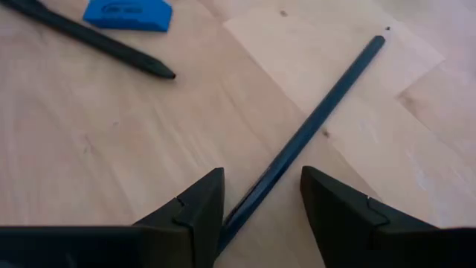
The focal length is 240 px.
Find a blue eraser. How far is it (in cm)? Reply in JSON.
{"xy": [128, 12], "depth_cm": 13.7}
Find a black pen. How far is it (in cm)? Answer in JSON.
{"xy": [97, 45], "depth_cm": 13.0}
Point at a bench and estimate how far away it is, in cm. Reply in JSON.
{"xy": [97, 149], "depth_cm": 11.0}
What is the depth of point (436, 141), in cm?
11.5
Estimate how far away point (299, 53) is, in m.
0.134
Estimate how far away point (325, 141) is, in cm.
11.4
